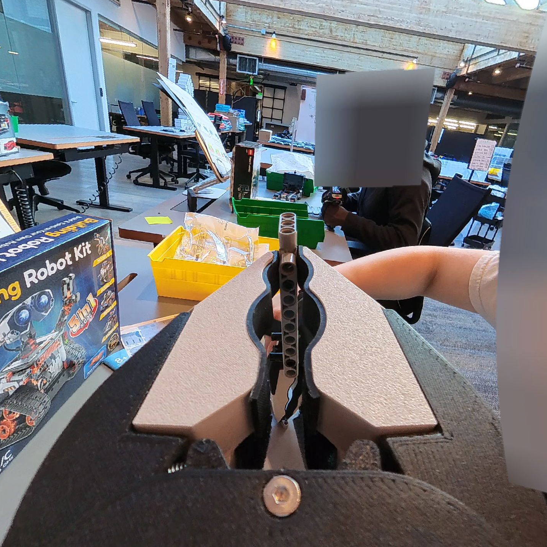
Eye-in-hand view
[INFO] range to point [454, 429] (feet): 0.2
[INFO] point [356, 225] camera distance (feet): 4.0
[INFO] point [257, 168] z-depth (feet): 4.5
